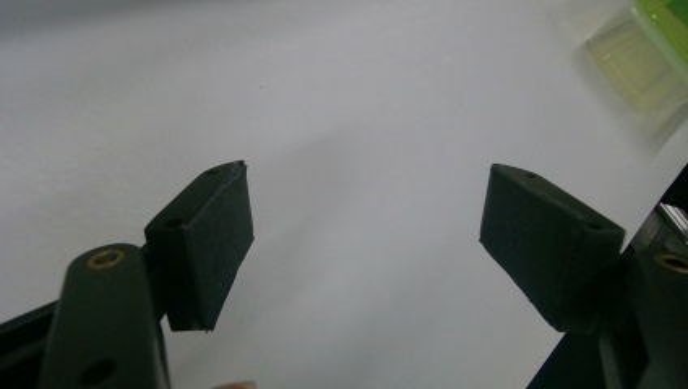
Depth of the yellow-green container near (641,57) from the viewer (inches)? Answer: ~13.0 inches.
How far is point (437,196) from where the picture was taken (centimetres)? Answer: ~19.8 centimetres.
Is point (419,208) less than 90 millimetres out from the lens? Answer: Nope.
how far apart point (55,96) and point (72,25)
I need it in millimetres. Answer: ~37 millimetres.
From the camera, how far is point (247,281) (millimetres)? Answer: ~145 millimetres.
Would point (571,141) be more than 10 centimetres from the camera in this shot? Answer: Yep.
